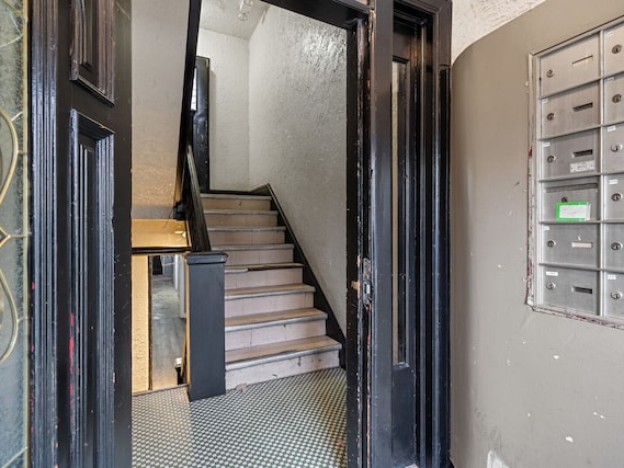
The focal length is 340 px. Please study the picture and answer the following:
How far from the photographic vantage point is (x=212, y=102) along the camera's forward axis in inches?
164

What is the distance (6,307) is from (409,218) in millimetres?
1173

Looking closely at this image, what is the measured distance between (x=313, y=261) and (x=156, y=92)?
1856 mm

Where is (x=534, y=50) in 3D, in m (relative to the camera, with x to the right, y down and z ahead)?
(0.61, -0.50, 0.94)

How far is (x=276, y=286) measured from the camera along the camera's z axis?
2.66 m

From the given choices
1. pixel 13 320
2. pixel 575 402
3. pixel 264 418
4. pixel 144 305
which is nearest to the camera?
pixel 13 320

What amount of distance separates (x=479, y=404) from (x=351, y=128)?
3.36 ft

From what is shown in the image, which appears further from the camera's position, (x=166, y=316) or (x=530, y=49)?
(x=166, y=316)

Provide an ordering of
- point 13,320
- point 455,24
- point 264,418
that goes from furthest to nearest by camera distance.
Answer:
1. point 264,418
2. point 455,24
3. point 13,320

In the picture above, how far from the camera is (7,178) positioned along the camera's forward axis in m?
0.46

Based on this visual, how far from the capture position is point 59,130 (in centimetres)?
52

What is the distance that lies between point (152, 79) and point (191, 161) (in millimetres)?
670

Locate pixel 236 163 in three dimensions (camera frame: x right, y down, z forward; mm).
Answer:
(-990, -912, 4355)

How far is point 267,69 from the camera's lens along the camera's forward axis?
369 cm

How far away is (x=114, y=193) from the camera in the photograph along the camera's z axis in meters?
0.68

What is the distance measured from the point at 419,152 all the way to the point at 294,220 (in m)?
1.91

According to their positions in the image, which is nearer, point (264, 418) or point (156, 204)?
point (264, 418)

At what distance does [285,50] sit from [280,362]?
9.02ft

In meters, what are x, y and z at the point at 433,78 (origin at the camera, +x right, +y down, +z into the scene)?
(0.45, -0.57, 1.25)

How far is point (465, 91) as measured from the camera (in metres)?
1.16

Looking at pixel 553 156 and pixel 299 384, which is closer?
pixel 553 156

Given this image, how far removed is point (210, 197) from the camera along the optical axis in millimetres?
3418

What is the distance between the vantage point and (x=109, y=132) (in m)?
0.66
